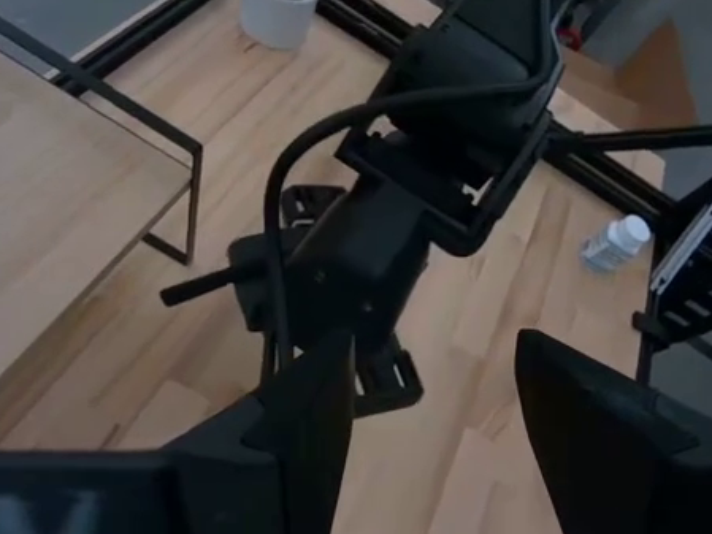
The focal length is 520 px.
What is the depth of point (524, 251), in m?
0.679
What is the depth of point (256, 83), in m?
0.638
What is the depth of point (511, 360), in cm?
59.3
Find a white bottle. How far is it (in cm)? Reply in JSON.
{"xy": [616, 244], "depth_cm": 66.2}
